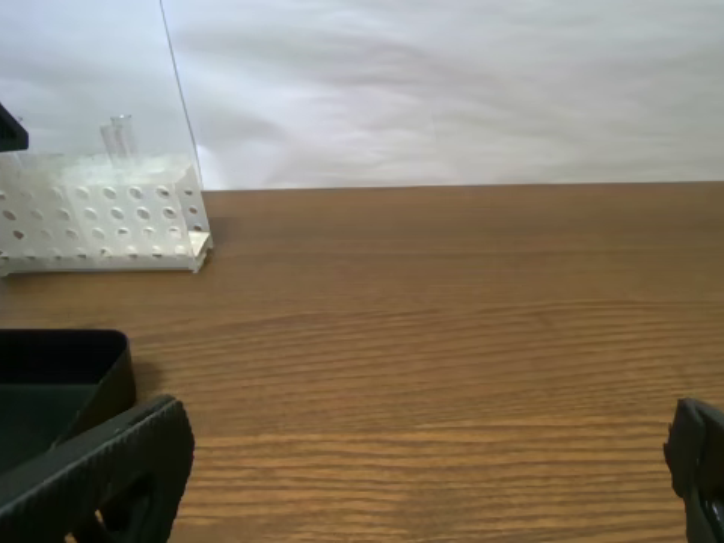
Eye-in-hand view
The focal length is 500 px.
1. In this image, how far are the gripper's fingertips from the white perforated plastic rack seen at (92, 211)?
~44.5 cm
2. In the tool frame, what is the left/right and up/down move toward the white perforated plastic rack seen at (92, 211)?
left 29.7 cm, down 7.9 cm
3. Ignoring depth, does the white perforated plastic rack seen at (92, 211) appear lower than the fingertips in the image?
no
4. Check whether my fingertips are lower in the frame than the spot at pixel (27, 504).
no
